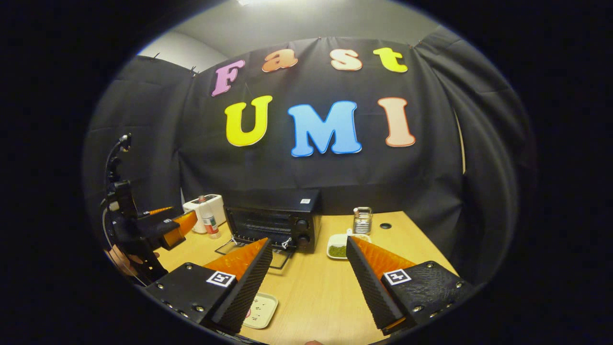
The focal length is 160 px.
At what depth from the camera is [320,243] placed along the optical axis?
525mm

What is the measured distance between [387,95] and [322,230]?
0.783 meters

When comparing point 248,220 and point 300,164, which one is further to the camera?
point 300,164

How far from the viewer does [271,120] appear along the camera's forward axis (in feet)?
2.311

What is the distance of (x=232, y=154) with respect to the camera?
2.544ft

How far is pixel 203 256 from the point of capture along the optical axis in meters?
0.399

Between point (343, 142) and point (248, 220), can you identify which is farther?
point (343, 142)

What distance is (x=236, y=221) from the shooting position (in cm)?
50.1

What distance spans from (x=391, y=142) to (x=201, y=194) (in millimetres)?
1203

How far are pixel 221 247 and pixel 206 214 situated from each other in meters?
0.171

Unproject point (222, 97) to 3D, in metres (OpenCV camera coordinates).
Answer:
(-0.537, -0.568, 0.742)

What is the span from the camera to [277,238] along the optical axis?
477 millimetres

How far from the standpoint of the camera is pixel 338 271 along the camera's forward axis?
0.357 meters

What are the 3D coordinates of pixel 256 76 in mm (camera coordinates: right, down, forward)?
(-301, -661, 688)

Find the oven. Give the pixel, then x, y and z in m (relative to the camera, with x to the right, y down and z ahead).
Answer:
(282, 213), at (-0.075, 0.129, 0.447)

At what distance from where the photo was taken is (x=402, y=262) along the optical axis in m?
0.080

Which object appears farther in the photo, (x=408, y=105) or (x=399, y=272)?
(x=408, y=105)

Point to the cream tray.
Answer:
(261, 309)

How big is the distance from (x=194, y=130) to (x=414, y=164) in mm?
1351
